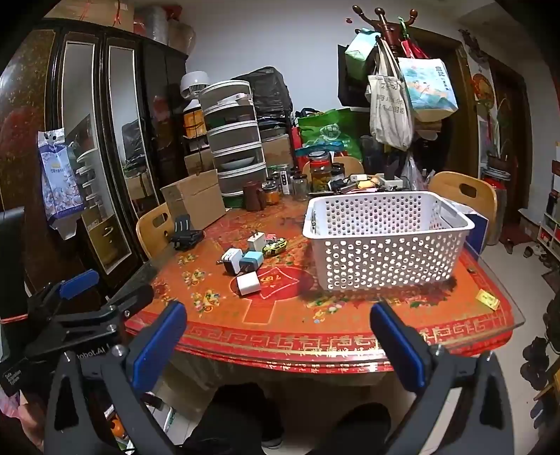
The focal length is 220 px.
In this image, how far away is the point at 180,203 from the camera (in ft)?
2.378

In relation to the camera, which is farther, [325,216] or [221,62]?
[221,62]

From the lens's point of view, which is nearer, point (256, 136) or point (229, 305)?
point (229, 305)

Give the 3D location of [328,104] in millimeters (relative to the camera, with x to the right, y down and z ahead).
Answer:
(389, -987, 1510)

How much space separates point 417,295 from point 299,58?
1.844 metres

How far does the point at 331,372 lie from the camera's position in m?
0.249

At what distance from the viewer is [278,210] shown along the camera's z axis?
34.11 inches

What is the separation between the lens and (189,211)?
74.1 cm

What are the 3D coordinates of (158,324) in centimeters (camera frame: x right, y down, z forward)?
(-5.7, 4.5, 8.2)

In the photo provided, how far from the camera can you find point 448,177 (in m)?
0.735

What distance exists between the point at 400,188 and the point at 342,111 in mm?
707

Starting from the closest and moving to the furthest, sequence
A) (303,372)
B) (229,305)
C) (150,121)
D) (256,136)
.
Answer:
(303,372) → (229,305) → (256,136) → (150,121)

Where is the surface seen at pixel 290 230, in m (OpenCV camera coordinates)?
(0.032, 0.010, 0.667)

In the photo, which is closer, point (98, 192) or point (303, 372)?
point (303, 372)

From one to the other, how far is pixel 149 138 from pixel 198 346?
124.9cm

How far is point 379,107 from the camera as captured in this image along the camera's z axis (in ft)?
2.976

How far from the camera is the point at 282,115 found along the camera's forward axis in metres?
1.267

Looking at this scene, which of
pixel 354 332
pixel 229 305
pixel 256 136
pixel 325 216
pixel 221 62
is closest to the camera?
pixel 354 332

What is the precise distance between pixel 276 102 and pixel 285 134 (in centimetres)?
23.2

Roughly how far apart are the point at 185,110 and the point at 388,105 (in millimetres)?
1351

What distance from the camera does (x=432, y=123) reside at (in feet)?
2.719

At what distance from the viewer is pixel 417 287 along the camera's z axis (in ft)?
1.107

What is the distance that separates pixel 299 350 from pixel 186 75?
5.989 feet
